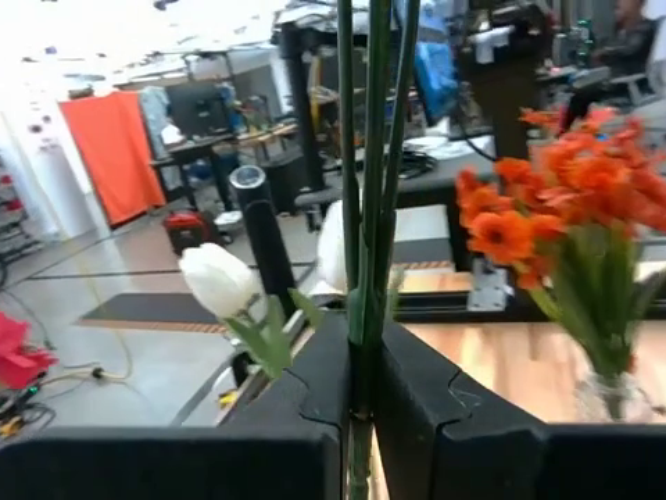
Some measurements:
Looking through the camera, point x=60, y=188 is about 5.16 m away.
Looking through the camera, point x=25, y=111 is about 4.73 m away.
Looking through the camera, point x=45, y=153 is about 4.99 m away.
